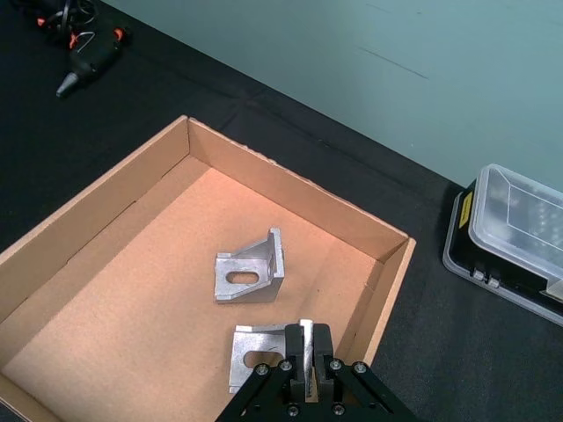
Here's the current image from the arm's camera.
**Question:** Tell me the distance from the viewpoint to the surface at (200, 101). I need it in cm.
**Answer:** The depth is 34.7 cm.

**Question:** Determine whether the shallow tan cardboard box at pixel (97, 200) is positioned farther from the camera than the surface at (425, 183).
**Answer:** no

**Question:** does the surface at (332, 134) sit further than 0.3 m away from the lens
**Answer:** yes

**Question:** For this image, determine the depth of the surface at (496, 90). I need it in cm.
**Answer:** It's 51.2 cm away.

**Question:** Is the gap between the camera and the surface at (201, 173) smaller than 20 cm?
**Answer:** no

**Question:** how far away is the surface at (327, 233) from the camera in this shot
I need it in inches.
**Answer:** About 11.1 in.

